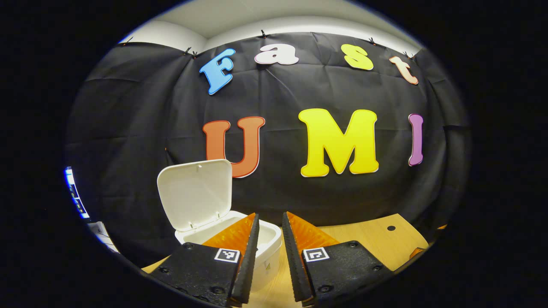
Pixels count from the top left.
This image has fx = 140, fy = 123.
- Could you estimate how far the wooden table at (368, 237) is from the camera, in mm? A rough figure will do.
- Somewhere near 392 millimeters.
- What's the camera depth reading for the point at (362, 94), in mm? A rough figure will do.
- Maybe 460 millimeters.
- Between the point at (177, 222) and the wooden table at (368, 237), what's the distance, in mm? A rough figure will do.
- 695 millimeters
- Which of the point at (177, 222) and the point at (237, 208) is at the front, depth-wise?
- The point at (177, 222) is closest.
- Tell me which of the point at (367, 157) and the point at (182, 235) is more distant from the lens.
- The point at (367, 157), I'd say.
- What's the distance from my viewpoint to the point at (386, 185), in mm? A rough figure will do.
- 458 millimeters from the camera.
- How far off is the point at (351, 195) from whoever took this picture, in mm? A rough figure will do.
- Approximately 484 millimeters.
